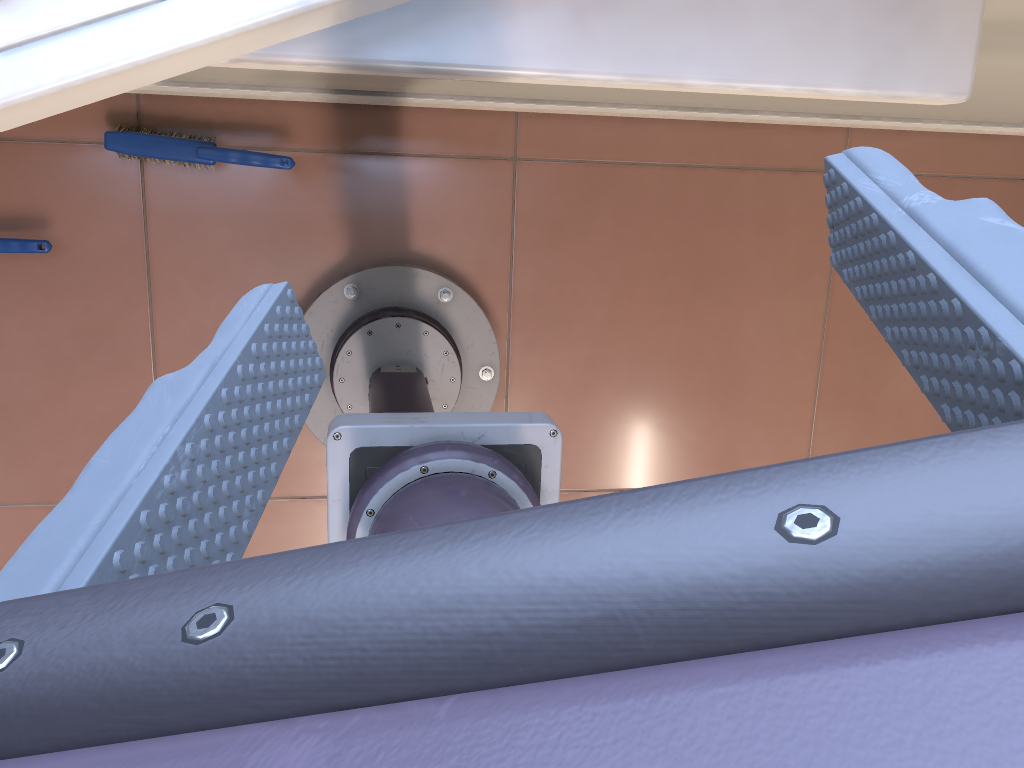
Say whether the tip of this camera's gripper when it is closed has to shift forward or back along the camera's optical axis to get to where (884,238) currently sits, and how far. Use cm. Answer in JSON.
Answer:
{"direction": "back", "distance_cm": 4.5}

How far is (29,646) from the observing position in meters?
0.079

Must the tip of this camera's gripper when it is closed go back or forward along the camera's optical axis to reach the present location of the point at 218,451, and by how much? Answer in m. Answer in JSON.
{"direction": "back", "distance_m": 0.040}

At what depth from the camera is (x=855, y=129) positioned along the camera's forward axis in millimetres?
1572

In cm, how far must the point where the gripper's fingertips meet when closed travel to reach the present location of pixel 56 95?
27.3

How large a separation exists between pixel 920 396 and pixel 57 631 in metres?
1.850

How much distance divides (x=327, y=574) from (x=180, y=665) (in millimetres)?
14

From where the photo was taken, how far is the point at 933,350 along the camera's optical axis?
0.127 metres

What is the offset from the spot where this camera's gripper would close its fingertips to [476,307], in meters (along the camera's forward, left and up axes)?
(1.309, 0.070, 0.107)

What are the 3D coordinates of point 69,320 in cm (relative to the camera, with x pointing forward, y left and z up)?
(143.7, 72.5, 10.4)

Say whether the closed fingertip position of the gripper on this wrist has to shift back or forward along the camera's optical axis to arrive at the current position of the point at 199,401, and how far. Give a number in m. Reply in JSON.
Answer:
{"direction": "back", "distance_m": 0.040}

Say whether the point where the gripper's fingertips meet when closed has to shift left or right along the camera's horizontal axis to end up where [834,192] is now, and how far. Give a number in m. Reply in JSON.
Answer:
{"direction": "right", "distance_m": 0.052}

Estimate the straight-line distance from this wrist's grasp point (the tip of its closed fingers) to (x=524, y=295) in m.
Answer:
1.371

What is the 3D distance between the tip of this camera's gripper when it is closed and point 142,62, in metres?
0.250

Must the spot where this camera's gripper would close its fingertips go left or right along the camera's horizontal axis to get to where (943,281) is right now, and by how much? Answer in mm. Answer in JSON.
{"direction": "right", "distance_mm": 48}

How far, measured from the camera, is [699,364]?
163.3 cm

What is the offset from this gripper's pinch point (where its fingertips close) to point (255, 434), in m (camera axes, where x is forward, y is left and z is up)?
(-0.027, 0.055, -0.032)

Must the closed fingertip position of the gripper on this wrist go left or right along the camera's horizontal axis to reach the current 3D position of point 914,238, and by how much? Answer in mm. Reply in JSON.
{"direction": "right", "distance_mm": 50}

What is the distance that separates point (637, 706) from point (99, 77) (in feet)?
1.208

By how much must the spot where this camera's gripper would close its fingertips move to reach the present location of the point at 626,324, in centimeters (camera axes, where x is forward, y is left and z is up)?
(140.8, -19.9, 8.5)
